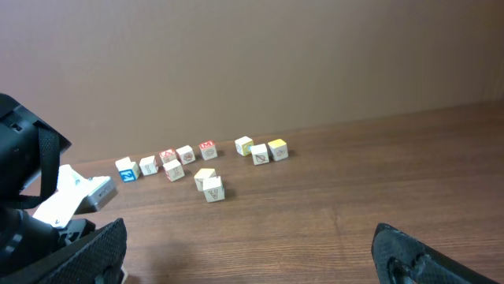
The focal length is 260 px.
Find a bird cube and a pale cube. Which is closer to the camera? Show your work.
Bird cube: pixel (174, 170), depth: about 51.1 cm
Pale cube: pixel (213, 184), depth: about 42.6 cm
Comparison: 42.6 < 51.1
Closer to the camera: pale cube
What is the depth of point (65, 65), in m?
0.590
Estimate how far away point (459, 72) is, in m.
0.549
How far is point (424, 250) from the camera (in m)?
0.070
